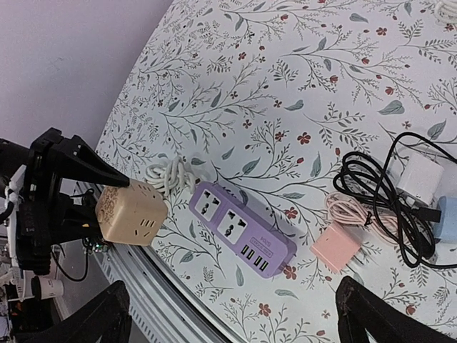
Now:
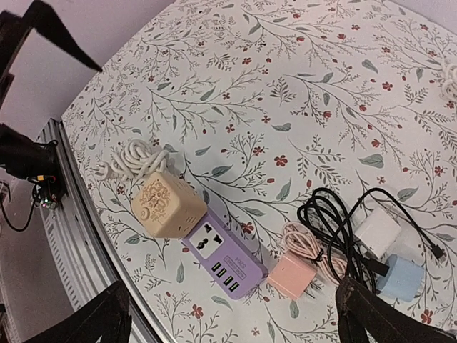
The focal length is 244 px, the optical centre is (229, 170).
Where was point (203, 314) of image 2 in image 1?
[270, 310]
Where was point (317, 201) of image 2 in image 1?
[350, 166]
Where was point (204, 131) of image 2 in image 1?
[224, 134]
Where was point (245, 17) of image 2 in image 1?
[226, 16]
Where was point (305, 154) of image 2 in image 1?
[325, 124]
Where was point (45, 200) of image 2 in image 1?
[96, 245]
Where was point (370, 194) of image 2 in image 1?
[400, 142]
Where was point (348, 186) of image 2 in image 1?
[376, 141]
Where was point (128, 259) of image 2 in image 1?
[188, 277]
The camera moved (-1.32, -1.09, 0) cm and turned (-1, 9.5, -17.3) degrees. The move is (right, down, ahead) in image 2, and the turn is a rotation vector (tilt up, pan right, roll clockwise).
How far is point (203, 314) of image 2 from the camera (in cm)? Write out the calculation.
Match in image 1: (270, 310)
Lens distortion: too large to triangulate
Estimated depth ≈ 27.8 cm
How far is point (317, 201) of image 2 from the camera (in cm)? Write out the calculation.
Match in image 1: (350, 166)
Lens distortion: too large to triangulate
Estimated depth ≈ 28.0 cm
